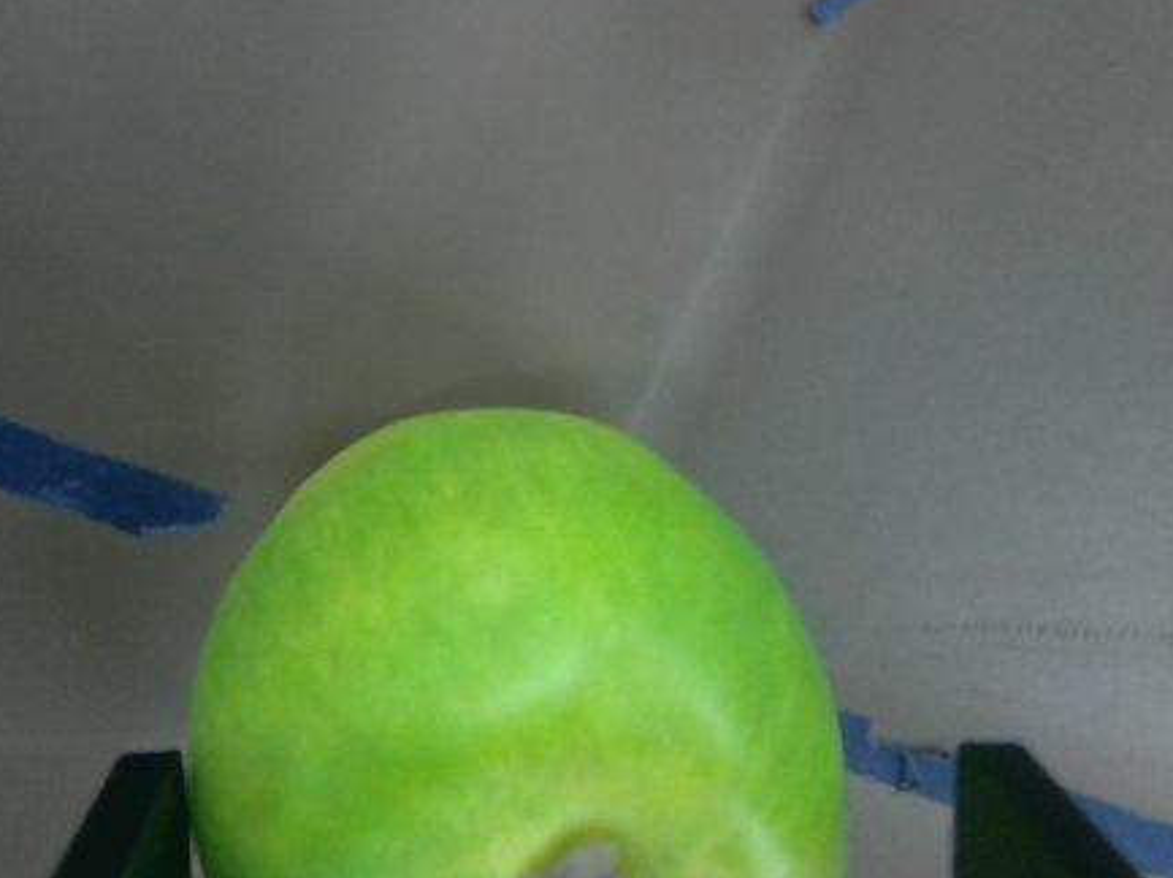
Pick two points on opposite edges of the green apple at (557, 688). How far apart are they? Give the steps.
Real span ≈ 7.8 cm
Endpoints: (196, 688), (827, 688)
Span in pixels = 827 − 196 = 631 px
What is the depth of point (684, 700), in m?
0.138
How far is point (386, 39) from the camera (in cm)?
16.9
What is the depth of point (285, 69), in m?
0.168
